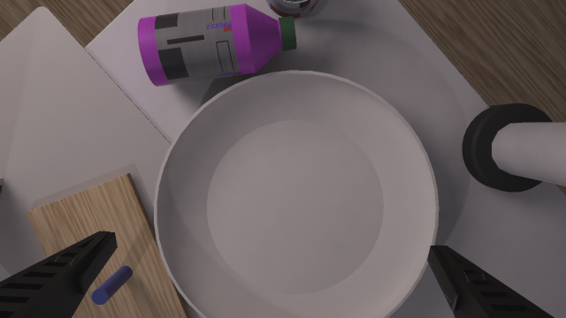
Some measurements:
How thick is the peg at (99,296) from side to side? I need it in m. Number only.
0.015

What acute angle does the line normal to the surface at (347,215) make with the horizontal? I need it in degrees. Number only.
90

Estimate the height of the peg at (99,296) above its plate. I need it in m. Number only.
0.058

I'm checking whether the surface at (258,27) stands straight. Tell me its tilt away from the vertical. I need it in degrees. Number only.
55

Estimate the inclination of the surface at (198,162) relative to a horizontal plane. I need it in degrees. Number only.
22

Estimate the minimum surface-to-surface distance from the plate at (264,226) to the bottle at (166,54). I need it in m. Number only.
0.004

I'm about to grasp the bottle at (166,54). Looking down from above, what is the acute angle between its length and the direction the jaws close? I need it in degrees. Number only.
10

